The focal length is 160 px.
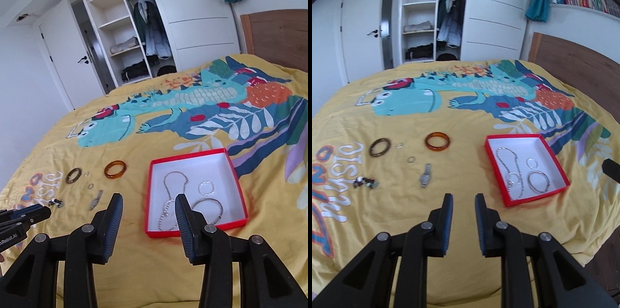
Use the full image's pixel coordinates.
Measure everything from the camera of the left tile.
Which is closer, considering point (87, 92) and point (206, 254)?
point (206, 254)

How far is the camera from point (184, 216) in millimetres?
97

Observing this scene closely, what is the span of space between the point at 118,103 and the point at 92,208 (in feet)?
2.555

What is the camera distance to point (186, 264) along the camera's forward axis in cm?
24.0

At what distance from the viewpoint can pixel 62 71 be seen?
75.63 inches

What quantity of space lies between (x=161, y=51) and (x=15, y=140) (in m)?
1.888

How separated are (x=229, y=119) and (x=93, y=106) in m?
1.034

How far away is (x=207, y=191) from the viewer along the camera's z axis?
14.20 inches

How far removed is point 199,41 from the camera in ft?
4.195

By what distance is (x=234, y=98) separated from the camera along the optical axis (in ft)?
2.129

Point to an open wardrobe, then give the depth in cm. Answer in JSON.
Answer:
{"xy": [129, 35], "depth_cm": 163.9}

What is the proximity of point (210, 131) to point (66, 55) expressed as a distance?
224.2cm

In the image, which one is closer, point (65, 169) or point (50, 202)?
point (50, 202)

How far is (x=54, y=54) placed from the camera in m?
1.738

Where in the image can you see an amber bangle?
(115, 169)

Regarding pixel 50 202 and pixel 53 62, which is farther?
pixel 53 62

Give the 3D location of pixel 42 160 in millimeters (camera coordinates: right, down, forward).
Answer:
(-616, 31, 742)

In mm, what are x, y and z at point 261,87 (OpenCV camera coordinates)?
(483, -298, 566)

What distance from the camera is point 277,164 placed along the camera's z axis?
327mm
